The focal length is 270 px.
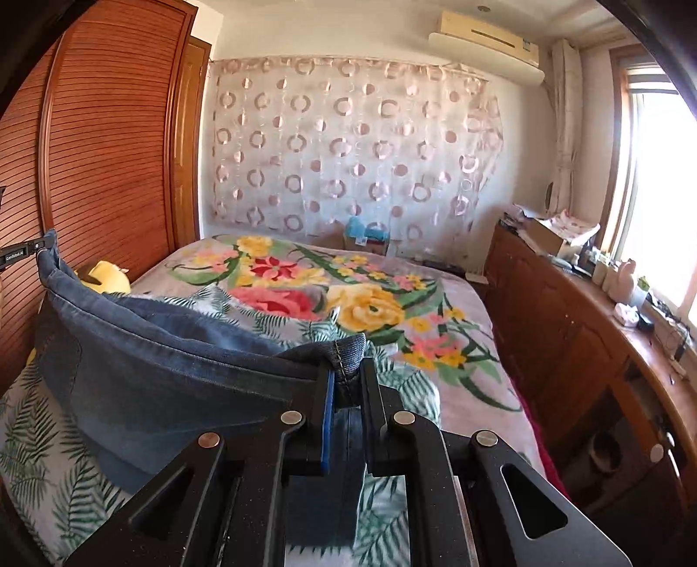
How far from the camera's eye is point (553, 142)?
1248 mm

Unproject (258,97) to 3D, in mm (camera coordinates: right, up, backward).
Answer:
(-599, 1287, -1398)

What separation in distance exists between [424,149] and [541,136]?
0.89 meters

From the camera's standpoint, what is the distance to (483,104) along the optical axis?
125.5 centimetres

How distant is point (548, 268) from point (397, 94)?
4.350 feet

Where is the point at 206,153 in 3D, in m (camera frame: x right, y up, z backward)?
(-1.038, 1.001, -1.609)

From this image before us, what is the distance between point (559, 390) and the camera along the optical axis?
2.628 ft

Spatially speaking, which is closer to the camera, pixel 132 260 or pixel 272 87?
pixel 132 260

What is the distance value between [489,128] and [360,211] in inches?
42.17

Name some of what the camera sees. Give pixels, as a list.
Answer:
- jeans (174, 349)

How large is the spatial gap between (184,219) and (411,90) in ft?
5.04

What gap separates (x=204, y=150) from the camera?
5.236 ft

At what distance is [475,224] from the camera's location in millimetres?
1710

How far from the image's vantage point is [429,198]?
5.478 feet

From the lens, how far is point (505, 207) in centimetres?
159.5

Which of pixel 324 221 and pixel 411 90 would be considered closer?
pixel 411 90

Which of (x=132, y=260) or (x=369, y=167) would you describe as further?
(x=369, y=167)

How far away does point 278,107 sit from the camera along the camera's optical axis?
4.703 feet
